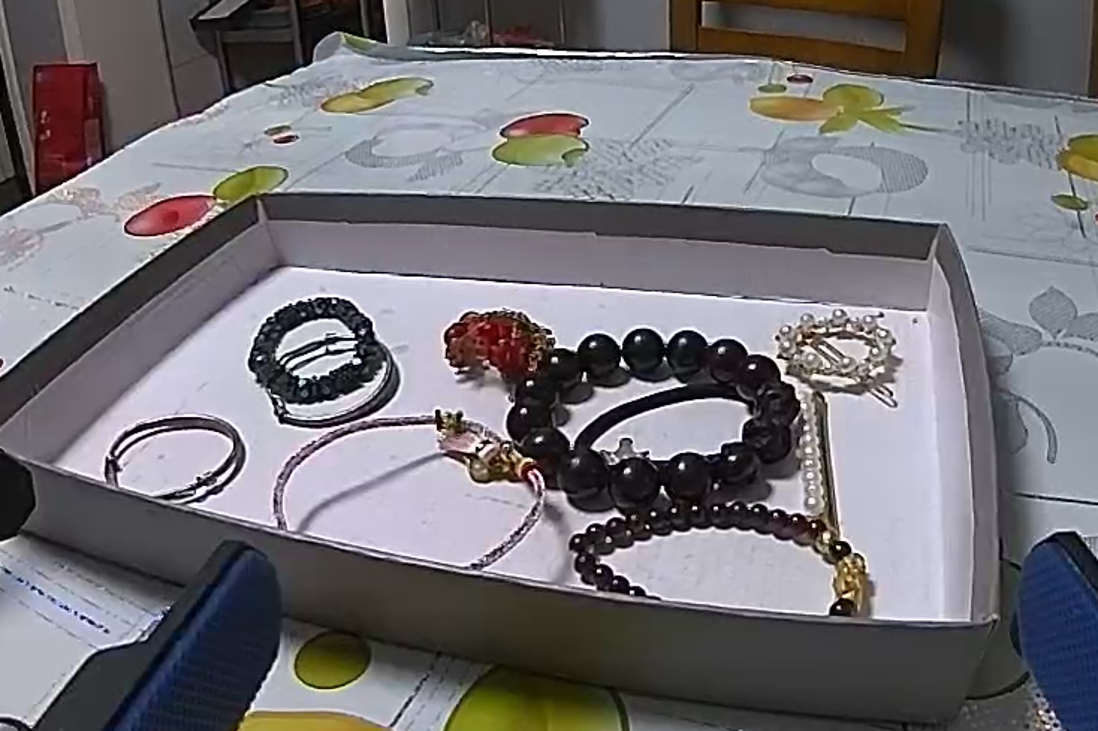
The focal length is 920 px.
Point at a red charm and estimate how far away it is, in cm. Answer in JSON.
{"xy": [488, 338], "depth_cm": 31.9}
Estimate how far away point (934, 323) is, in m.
0.325
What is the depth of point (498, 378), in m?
0.313
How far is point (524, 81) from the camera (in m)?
0.653
